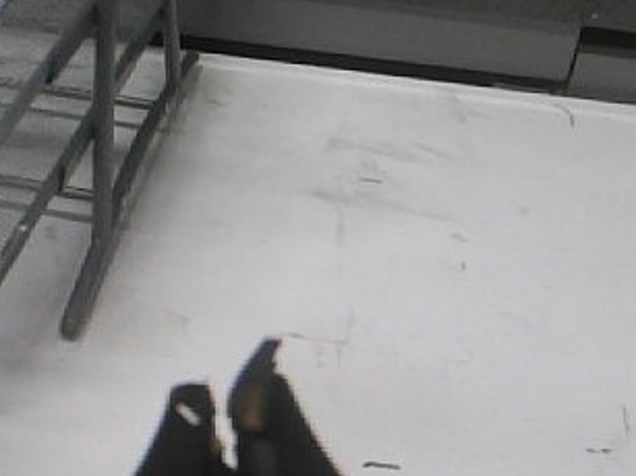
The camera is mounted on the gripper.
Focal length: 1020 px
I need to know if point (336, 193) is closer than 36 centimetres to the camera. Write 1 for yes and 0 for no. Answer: 0
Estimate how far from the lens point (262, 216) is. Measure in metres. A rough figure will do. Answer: 0.57 metres.
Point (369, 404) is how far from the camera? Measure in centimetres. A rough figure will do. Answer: 47 centimetres.
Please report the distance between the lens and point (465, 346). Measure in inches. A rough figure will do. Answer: 20 inches.
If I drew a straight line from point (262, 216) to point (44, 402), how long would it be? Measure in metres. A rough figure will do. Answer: 0.18 metres.
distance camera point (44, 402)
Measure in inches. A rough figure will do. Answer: 18 inches.
